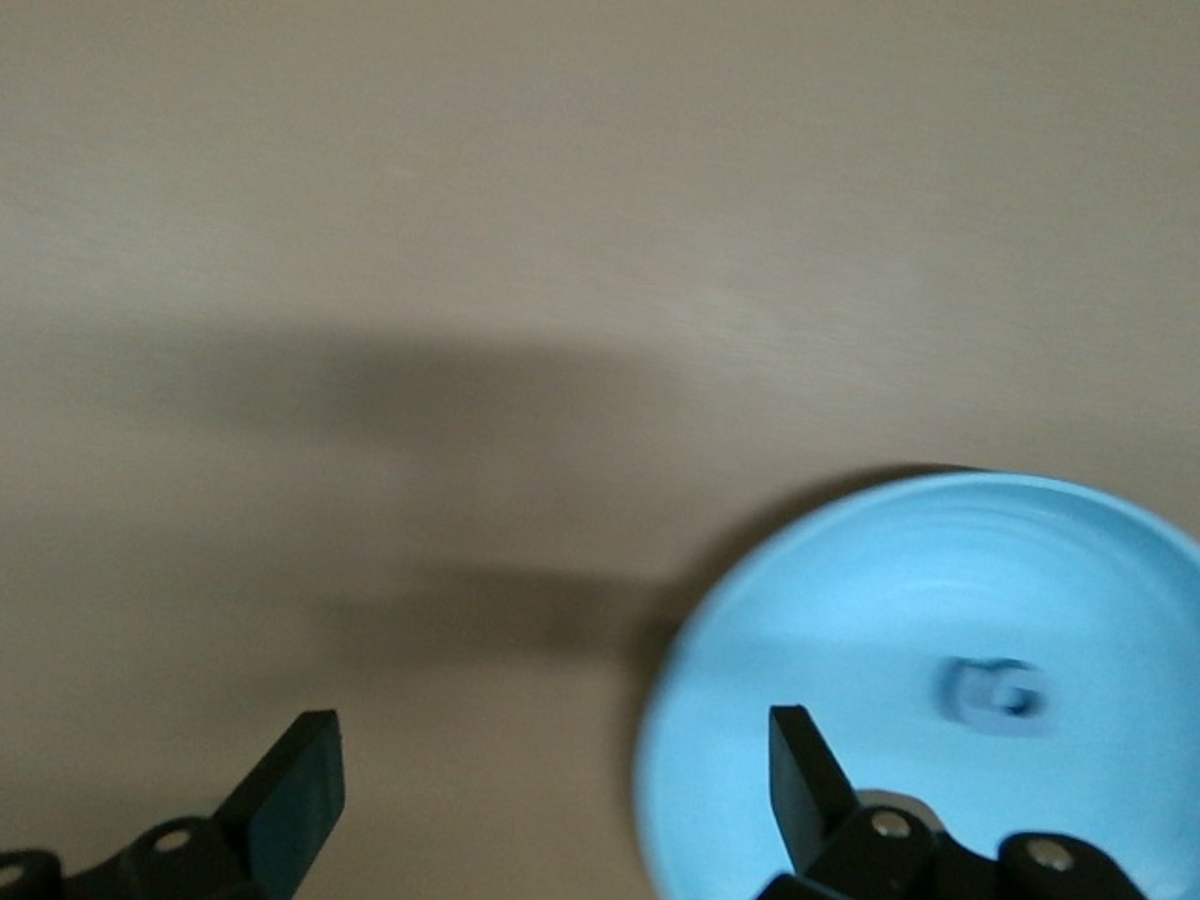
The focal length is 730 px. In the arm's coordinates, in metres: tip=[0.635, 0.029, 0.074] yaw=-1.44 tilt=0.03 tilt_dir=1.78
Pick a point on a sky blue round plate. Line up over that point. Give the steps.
Sky blue round plate: at (900, 600)
Spot straight below the gripper: (577, 604)
Offset right in the picture ≈ 0.104 m
Offset up in the picture ≈ 0.002 m
Picture right, in the arm's axes = (cos(yaw), sin(yaw)) = (cos(-1.44), sin(-1.44)) = (0.130, -0.991)
Picture up, in the arm's axes = (-sin(yaw), cos(yaw)) = (0.991, 0.130)
Move = offset right * picture right + offset up * picture up = 0.104 * (0.130, -0.991) + 0.002 * (0.991, 0.130) = (0.016, -0.103) m
Goal = tip + move = (0.635, 0.029) + (0.016, -0.103) = (0.651, -0.074) m
Distance to move = sqrt(0.016^2 + (-0.103)^2) = 0.104 m
Lined up before the move (within 0.02 m)? 0.104 >= 0.02, so no
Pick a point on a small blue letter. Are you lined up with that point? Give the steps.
Small blue letter: at (996, 696)
Spot straight below the gripper: (577, 604)
Offset right in the picture ≈ 0.135 m
Offset up in the picture ≈ -0.028 m
Picture right, in the arm's axes = (cos(yaw), sin(yaw)) = (cos(-1.44), sin(-1.44)) = (0.130, -0.991)
Picture up, in the arm's axes = (-sin(yaw), cos(yaw)) = (0.991, 0.130)
Move = offset right * picture right + offset up * picture up = 0.135 * (0.130, -0.991) + (-0.028) * (0.991, 0.130) = (-0.010, -0.137) m
Goal = tip + move = (0.635, 0.029) + (-0.010, -0.137) = (0.625, -0.108) m
Distance to move = sqrt((-0.010)^2 + (-0.137)^2) = 0.137 m
Lined up (within 0.02 m)? 0.137 >= 0.02, so no
